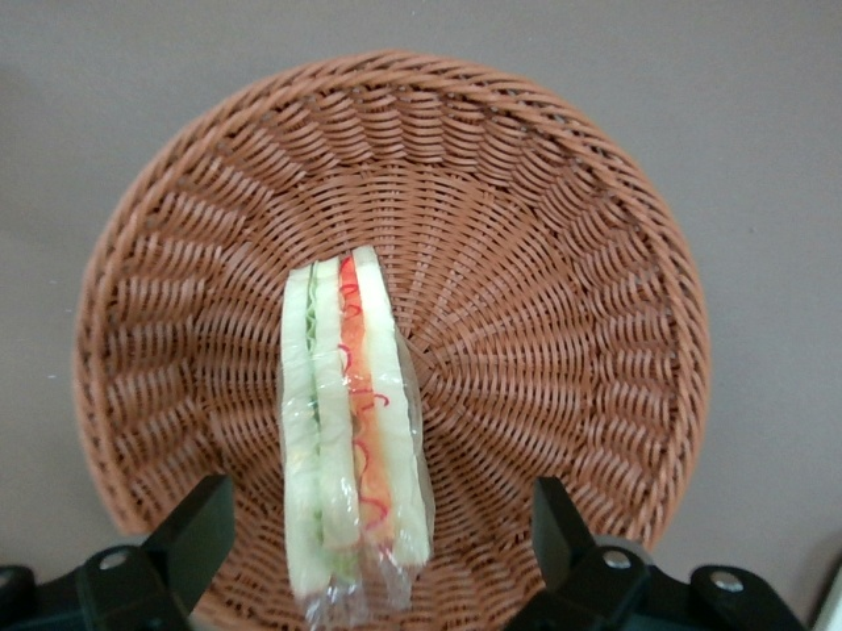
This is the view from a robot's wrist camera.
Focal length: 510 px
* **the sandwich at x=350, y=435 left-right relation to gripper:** left
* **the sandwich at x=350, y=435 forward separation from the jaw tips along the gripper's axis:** 0.02 m
